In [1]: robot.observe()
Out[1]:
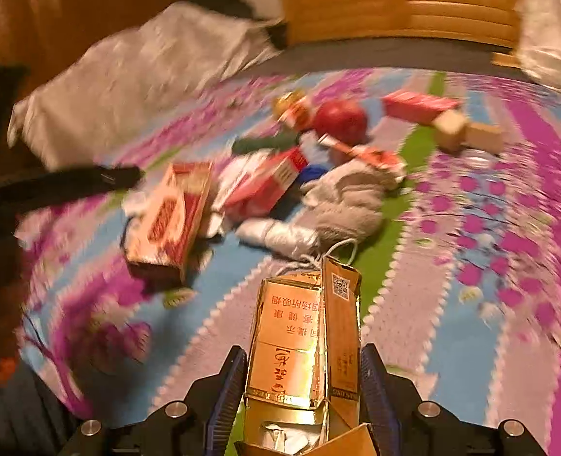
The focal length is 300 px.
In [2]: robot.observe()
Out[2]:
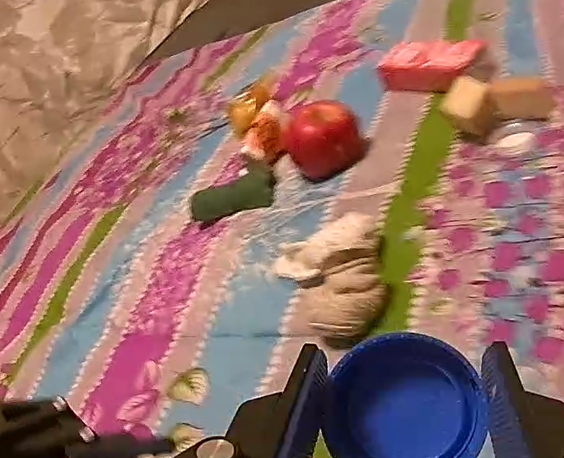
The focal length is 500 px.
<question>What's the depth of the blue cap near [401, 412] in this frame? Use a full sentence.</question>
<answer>In camera coordinates, the blue cap near [401, 412] has a depth of 10.8 centimetres.</answer>
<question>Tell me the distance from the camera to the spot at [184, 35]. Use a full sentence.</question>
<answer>The spot at [184, 35] has a depth from the camera of 140.8 centimetres.</answer>
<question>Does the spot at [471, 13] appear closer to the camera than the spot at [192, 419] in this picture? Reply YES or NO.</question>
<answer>NO</answer>
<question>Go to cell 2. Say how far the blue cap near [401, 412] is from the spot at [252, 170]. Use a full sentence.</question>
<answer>Measured point to point, the blue cap near [401, 412] and the spot at [252, 170] are 45.1 centimetres apart.</answer>
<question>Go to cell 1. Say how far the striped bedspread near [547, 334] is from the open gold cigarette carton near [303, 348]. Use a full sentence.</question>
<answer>The 3D distance between the striped bedspread near [547, 334] and the open gold cigarette carton near [303, 348] comes to 16.4 centimetres.</answer>
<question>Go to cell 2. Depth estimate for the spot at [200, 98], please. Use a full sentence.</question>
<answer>Measured from the camera, the spot at [200, 98] is 84.9 centimetres away.</answer>
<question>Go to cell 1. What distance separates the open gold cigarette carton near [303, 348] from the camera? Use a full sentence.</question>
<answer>The image puts the open gold cigarette carton near [303, 348] at a depth of 11.8 centimetres.</answer>
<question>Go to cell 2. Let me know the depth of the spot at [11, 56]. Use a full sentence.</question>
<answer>In camera coordinates, the spot at [11, 56] has a depth of 137.9 centimetres.</answer>
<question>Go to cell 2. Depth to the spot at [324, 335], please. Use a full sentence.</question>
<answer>From where the picture was taken, the spot at [324, 335] is about 34.2 centimetres away.</answer>
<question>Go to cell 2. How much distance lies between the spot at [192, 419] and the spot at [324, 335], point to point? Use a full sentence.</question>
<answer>The actual distance between the spot at [192, 419] and the spot at [324, 335] is close to 12.2 centimetres.</answer>
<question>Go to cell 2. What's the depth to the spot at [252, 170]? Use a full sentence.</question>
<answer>Seen from the camera, the spot at [252, 170] lies at a depth of 54.3 centimetres.</answer>
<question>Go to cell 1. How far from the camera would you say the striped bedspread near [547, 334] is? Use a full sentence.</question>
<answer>In camera coordinates, the striped bedspread near [547, 334] has a depth of 12.7 centimetres.</answer>
